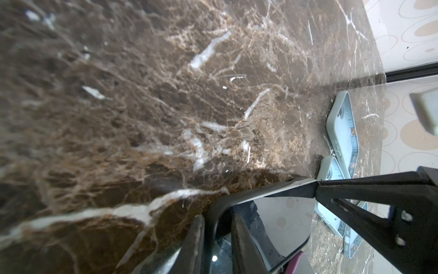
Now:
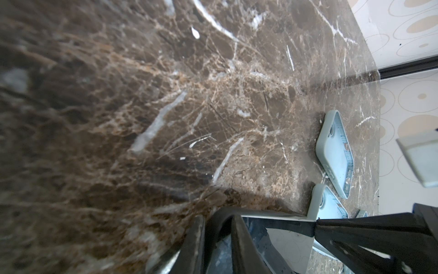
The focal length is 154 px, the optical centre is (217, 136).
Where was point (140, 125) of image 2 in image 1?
[198, 47]
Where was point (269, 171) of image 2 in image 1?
[287, 127]
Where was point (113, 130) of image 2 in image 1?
[180, 43]
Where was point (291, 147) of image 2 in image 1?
[306, 114]
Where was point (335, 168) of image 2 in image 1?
[342, 148]
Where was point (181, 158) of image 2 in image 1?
[223, 87]
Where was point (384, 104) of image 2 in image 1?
[388, 107]
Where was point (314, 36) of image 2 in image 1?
[331, 20]
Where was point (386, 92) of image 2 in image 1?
[391, 95]
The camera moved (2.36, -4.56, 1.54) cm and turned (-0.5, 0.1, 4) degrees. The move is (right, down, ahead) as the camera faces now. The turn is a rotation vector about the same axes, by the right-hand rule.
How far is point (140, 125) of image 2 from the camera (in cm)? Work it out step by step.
In image 1: (198, 47)
Lens distortion: small, but non-square pixels can throw off triangulation
Depth by eye ≈ 7.8 cm
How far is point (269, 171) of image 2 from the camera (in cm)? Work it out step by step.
In image 1: (287, 127)
Lens distortion: small
With the camera's turn undone = (287, 127) rotated by (0.5, -0.1, -4) degrees = (286, 121)
Disparity in y = 121 - 171 = -50 px
Pixels from centre = 121 - 136 = -15 px
Depth = (focal length * move down - pixels from centre * move ahead) / disparity = (154 * (-4.56) - (-15) * 1.54) / (-50) = (-702.24 - (-23.1)) / (-50) = -679.14 / (-50) = 13.6 cm
